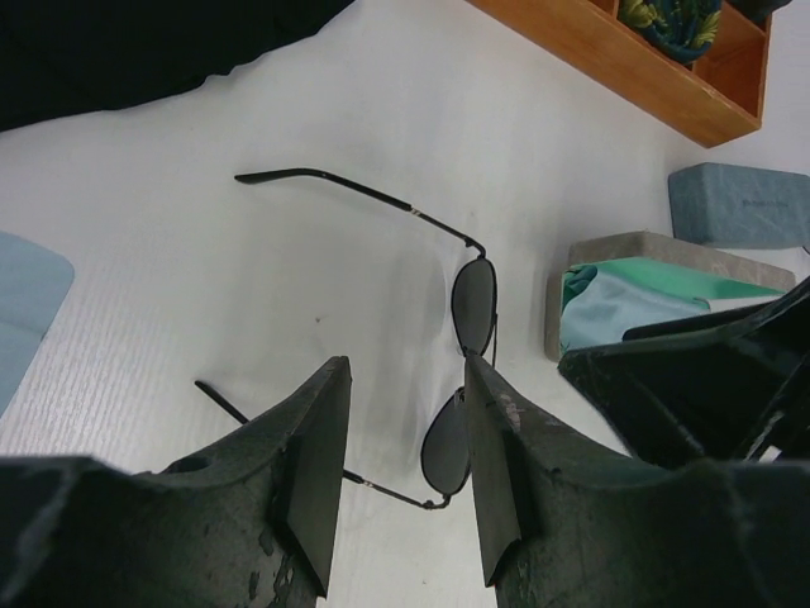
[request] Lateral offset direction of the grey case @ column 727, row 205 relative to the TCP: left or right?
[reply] Right.
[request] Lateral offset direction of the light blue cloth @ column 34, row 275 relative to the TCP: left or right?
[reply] Left.
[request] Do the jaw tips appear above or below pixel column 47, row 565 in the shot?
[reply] Above.
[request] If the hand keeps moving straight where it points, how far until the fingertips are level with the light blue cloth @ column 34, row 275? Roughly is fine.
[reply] Around 3 inches.
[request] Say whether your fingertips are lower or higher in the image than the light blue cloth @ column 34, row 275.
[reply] Lower.
